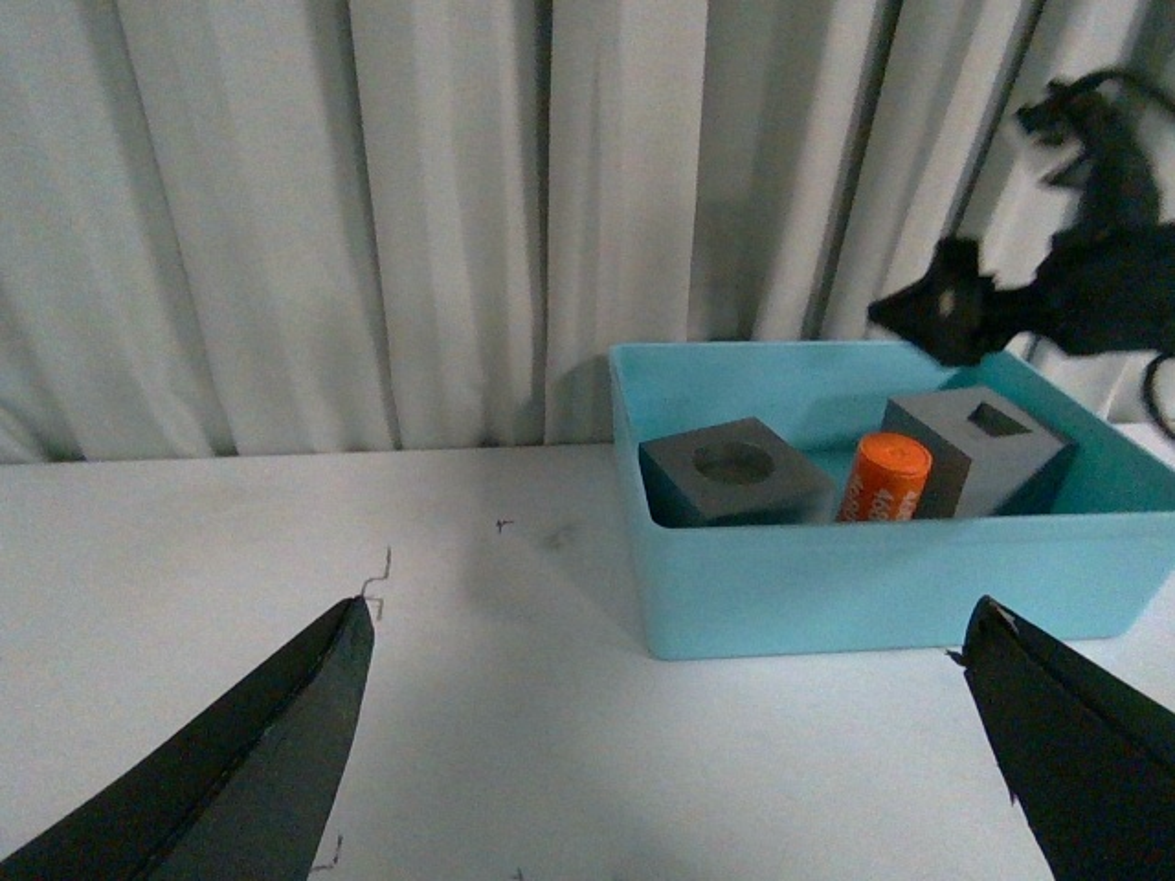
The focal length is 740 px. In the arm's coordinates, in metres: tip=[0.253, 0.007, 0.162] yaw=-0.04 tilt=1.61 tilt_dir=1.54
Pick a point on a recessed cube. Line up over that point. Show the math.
Recessed cube: pixel (731, 472)
Where the gripper would land: below the picture
Error right in the picture ≈ 0.090 m
Error up in the picture ≈ 0.334 m
Picture right, in the arm's axes = (cos(yaw), sin(yaw)) = (cos(-0.04), sin(-0.04)) = (0.999, -0.040)
Picture up, in the arm's axes = (-sin(yaw), cos(yaw)) = (0.040, 0.999)
Move = error right · picture right + error up · picture up = 0.090 · (0.999, -0.040) + 0.334 · (0.040, 0.999) = (0.103, 0.330) m
Target = tip + move = (0.253, 0.007) + (0.103, 0.330) = (0.356, 0.337) m
Distance to move = √(0.103² + 0.330²) = 0.346 m
Lined up to begin with (within 0.02 m)? 0.346 ≥ 0.02, so no
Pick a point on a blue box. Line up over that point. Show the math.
Blue box: pixel (727, 591)
Where the gripper would land: below the picture
Error right in the picture ≈ 0.074 m
Error up in the picture ≈ 0.237 m
Picture right, in the arm's axes = (cos(yaw), sin(yaw)) = (cos(-0.04), sin(-0.04)) = (0.999, -0.040)
Picture up, in the arm's axes = (-sin(yaw), cos(yaw)) = (0.040, 0.999)
Move = error right · picture right + error up · picture up = 0.074 · (0.999, -0.040) + 0.237 · (0.040, 0.999) = (0.083, 0.234) m
Target = tip + move = (0.253, 0.007) + (0.083, 0.234) = (0.336, 0.241) m
Distance to move = √(0.083² + 0.234²) = 0.248 m
Lined up to begin with (within 0.02 m)? 0.248 ≥ 0.02, so no
